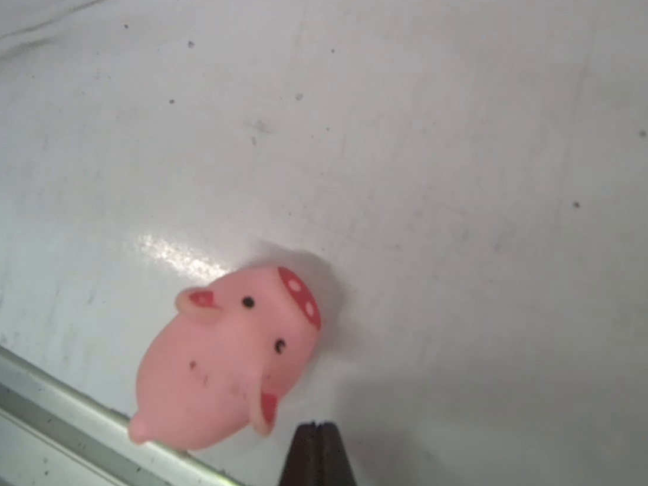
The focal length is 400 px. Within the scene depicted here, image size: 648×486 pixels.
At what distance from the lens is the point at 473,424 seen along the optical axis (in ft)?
0.340

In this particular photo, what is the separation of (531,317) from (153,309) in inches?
4.03

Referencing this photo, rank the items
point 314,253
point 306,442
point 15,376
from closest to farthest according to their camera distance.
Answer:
point 306,442
point 314,253
point 15,376

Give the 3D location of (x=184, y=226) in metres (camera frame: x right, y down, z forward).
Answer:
(-0.040, -0.005, 0.112)

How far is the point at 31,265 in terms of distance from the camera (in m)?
0.124

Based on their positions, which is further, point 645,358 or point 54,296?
point 54,296

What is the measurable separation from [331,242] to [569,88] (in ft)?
0.215

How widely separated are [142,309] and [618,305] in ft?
0.408

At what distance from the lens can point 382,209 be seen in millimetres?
102

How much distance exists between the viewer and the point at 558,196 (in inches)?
3.70

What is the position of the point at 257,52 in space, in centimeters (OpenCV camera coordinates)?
(-1.8, -4.8, 10.3)

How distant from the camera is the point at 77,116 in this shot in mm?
115

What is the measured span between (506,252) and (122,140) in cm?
10.9

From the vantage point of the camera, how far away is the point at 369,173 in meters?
0.101

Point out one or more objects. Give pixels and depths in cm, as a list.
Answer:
- white marbled tabletop (558, 130): 9.2 cm
- loose pink plastic pig (234, 362): 8.7 cm

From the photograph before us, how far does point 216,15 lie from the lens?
0.104 meters

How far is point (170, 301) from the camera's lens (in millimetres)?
116

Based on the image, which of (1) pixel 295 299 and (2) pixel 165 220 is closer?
(1) pixel 295 299
